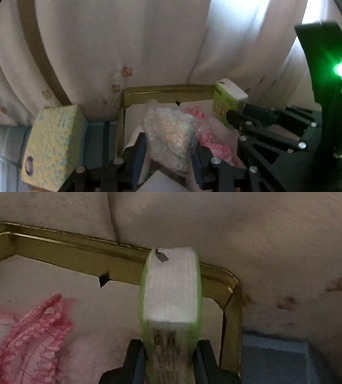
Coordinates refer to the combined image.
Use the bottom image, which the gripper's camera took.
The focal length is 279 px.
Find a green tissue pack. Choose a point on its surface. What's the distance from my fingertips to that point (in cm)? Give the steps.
Where the fingertips would meet: at (169, 353), depth ≈ 12.9 cm
Green tissue pack: at (171, 309), depth ≈ 10.4 cm
Ahead = object depth - fingertip depth = 10.4 - 12.9 = -2.5 cm
Right of the fingertips ≈ 0.0 cm
Down from the fingertips ≈ -2.4 cm
Distance = √(ahead² + right² + down²) = √((-2.5)² + 0.0² + (-2.4)²) = 3.5 cm
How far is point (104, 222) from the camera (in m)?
0.173
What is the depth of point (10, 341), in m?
0.119
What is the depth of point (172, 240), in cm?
17.4
